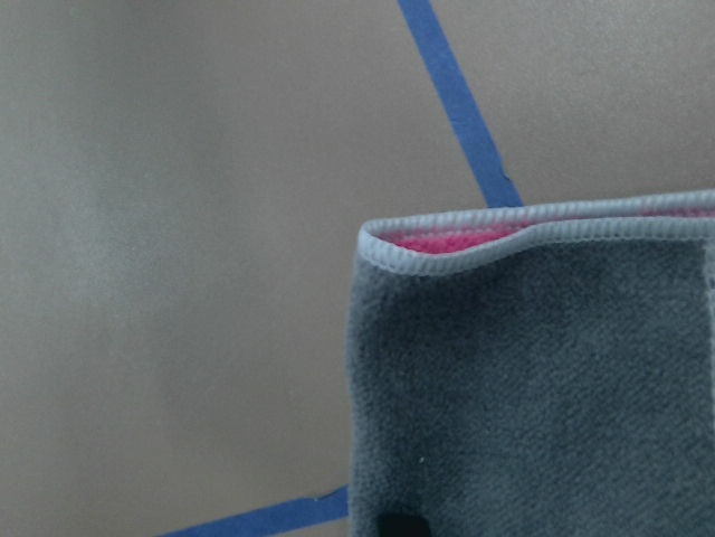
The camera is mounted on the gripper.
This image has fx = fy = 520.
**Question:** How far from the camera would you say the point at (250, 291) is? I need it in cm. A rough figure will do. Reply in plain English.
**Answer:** Along the camera's viewing axis, the point at (250, 291) is 20 centimetres out.

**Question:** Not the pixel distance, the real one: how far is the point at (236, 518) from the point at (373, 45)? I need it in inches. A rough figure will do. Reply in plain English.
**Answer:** A straight line from the point at (236, 518) to the point at (373, 45) would be 7 inches long.

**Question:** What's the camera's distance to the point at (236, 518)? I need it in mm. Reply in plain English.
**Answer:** Seen from the camera, the point at (236, 518) lies at a depth of 193 millimetres.

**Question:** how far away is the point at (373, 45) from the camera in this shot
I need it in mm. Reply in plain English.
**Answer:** From the viewpoint of this photo, the point at (373, 45) is 190 millimetres away.

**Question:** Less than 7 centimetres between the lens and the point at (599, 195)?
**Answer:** No.

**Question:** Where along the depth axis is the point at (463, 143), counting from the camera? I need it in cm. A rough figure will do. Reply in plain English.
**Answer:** Looking through the camera, the point at (463, 143) is about 17 centimetres away.

